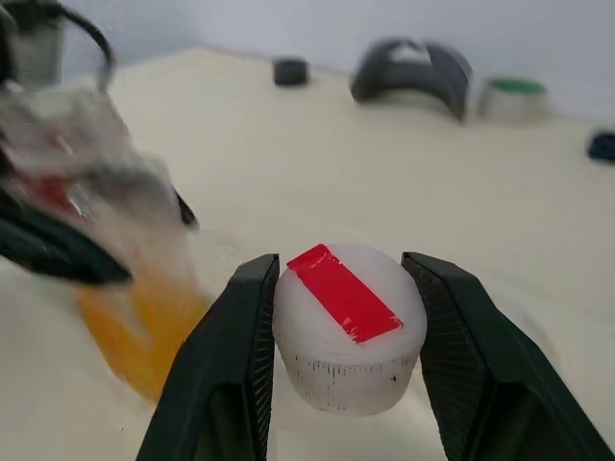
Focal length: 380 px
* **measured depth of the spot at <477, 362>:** 2.4 in
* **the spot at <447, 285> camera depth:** 2.9 in
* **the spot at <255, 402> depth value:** 2.4 in
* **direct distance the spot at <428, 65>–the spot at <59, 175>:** 20.6 in
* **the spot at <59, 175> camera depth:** 5.6 in
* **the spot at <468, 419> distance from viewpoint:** 2.5 in
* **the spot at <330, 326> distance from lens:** 3.0 in
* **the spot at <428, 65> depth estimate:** 21.2 in
